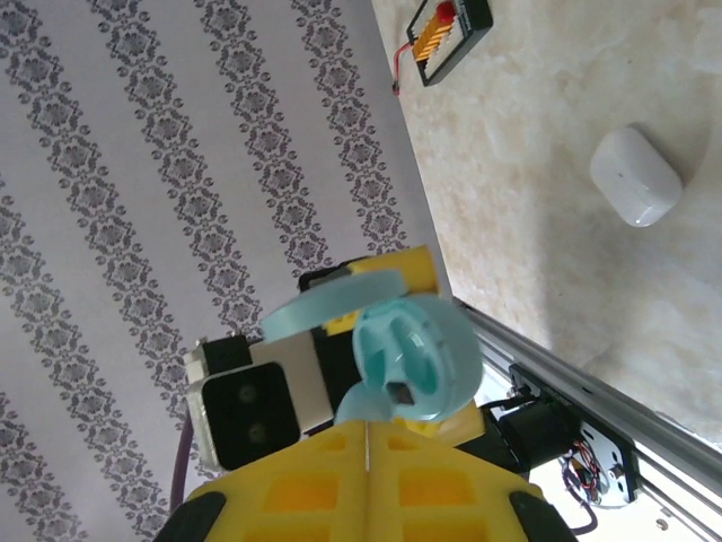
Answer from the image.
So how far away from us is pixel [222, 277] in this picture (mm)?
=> The camera is 710 mm from pixel [222, 277].
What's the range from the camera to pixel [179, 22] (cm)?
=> It's about 63.3 cm away.
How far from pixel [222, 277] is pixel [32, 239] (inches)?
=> About 10.8 in, straight-line.
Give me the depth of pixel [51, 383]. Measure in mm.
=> It's about 683 mm away.
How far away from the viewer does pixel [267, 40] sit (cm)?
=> Looks like 66.1 cm.
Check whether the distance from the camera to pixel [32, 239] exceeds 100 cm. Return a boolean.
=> false
